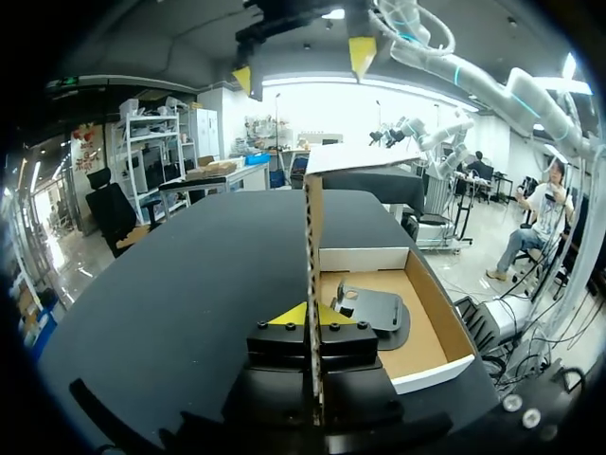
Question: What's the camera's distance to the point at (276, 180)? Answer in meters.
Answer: about 4.090 m

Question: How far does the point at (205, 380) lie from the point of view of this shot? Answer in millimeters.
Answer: about 140 mm

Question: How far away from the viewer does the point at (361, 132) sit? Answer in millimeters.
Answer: about 4079 mm

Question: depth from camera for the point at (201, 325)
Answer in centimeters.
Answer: about 20.6 cm

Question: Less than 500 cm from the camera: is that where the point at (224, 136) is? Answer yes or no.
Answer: yes

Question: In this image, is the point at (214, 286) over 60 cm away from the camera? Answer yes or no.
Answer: no

